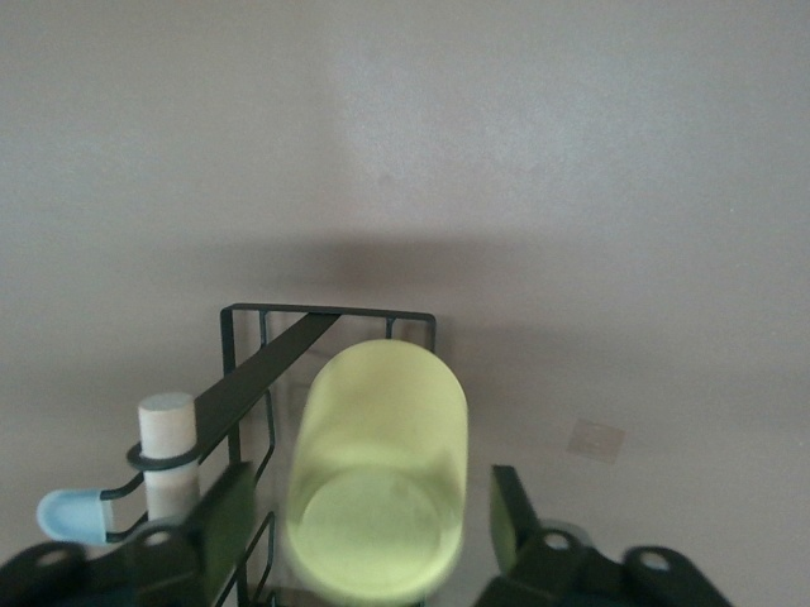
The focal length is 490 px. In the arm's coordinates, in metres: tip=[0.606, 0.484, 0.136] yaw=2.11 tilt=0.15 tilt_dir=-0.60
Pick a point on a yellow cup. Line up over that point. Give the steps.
Yellow cup: pixel (377, 481)
Spot straight below the gripper: (375, 483)
Offset right in the image: about 0.002 m
Offset up in the image: about 0.006 m
Image right, in the arm's axes = (cos(yaw), sin(yaw)) = (cos(2.11), sin(2.11)) = (-0.513, 0.858)
Image up, in the arm's axes = (-sin(yaw), cos(yaw)) = (-0.858, -0.513)
Move = offset right * image right + offset up * image up = 0.002 * (-0.513, 0.858) + 0.006 * (-0.858, -0.513) = (-0.006, -0.001) m
New position = tip + move = (0.606, 0.484) + (-0.006, -0.001) = (0.600, 0.483) m
Length of the move = sqrt((-0.006)^2 + (-0.001)^2) = 0.006 m
Lined up before the move (within 0.02 m)? 0.006 < 0.02, so yes
